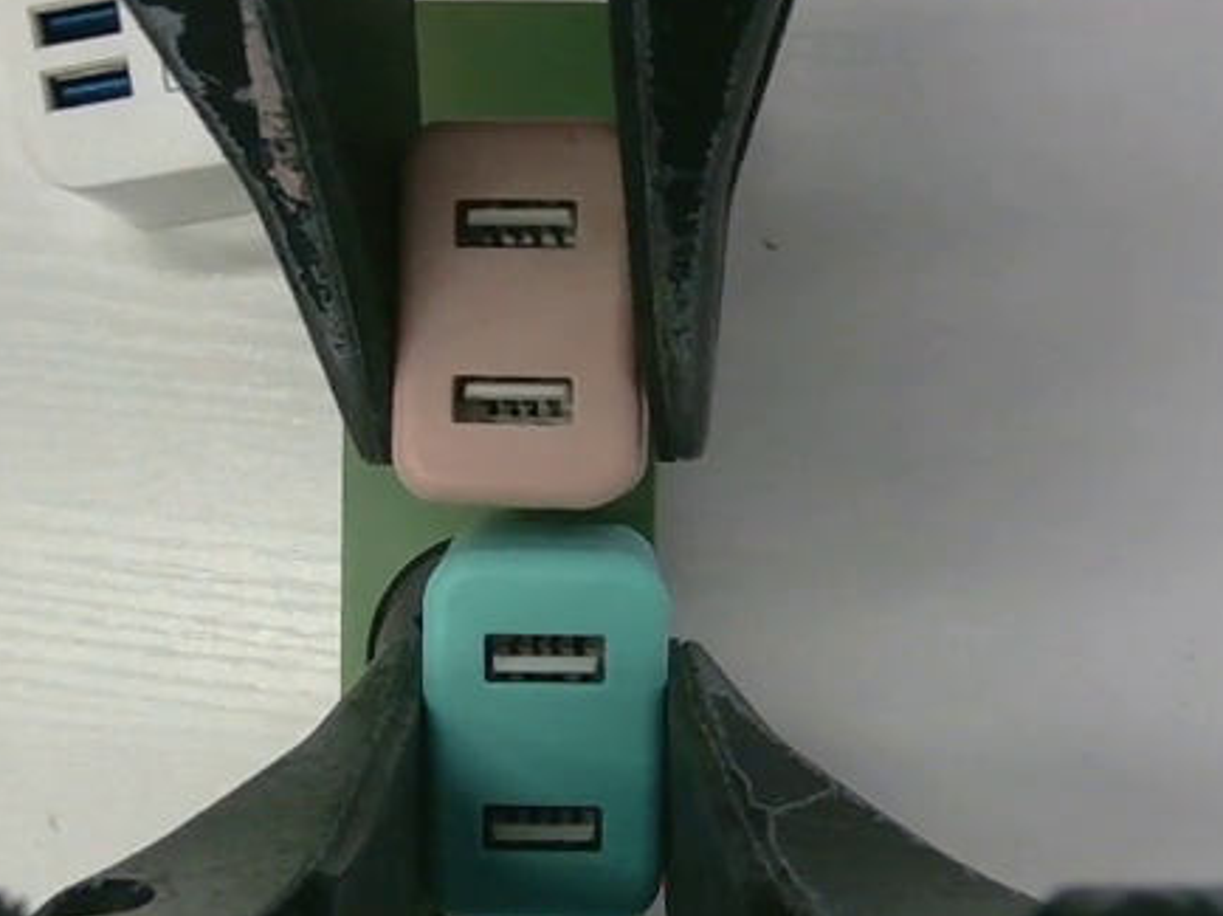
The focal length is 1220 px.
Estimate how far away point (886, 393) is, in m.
0.205
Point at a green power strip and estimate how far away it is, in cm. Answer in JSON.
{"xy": [517, 63], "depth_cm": 17.4}
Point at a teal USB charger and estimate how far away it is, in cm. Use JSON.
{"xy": [542, 598], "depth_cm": 12.4}
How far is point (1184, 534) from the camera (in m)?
0.204
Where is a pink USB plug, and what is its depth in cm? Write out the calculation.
Location: (517, 407)
Edges: (519, 122), (519, 505)
Size in pixels = 505 − 122 = 383 px
True size ≈ 3.9 cm
Depth = focal length × true size ÷ size in pixels = 1220 × 3.9 ÷ 383 = 12.4 cm
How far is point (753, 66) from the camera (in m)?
0.096
